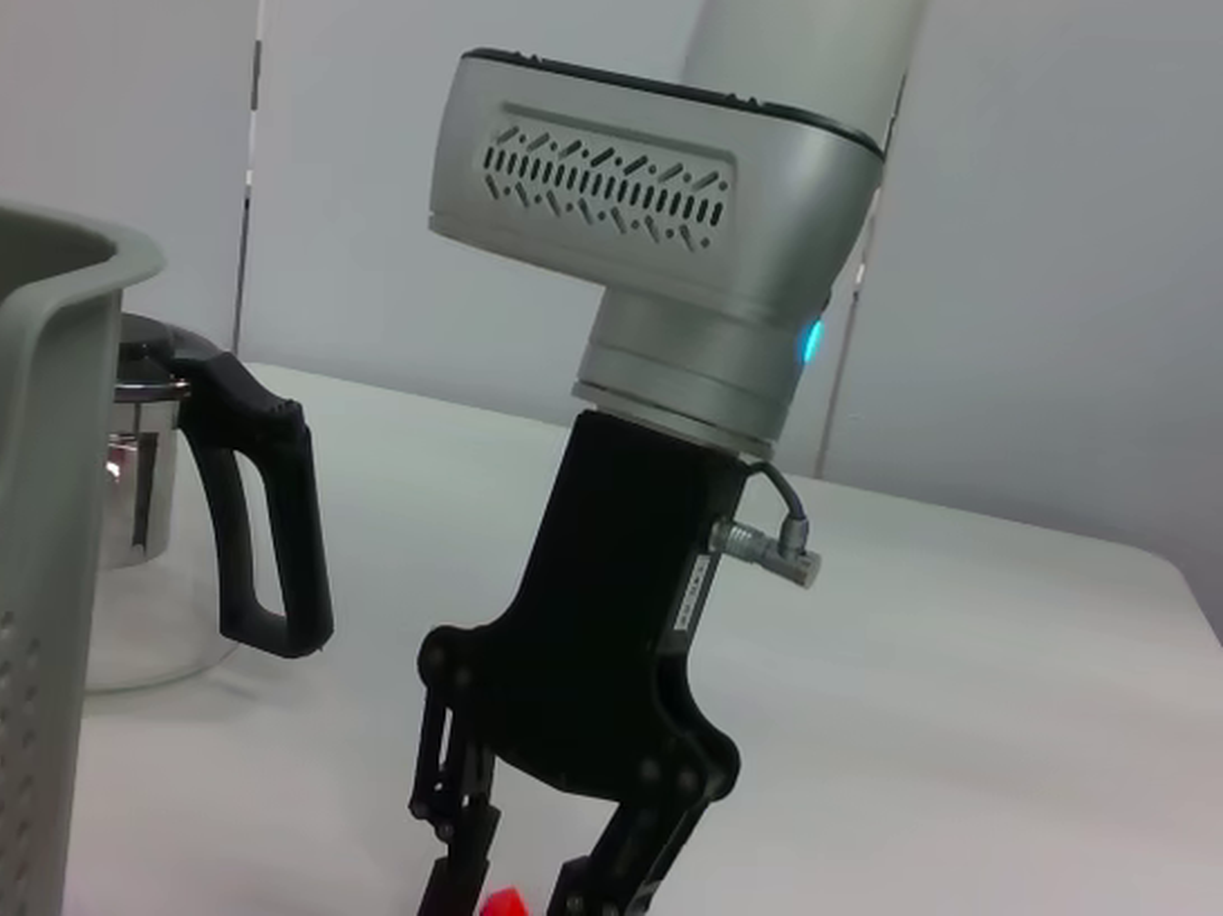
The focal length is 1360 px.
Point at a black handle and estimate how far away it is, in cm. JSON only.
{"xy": [229, 417], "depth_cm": 46.5}
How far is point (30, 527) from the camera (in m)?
0.25
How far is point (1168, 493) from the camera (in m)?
0.82
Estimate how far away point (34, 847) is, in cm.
28.4
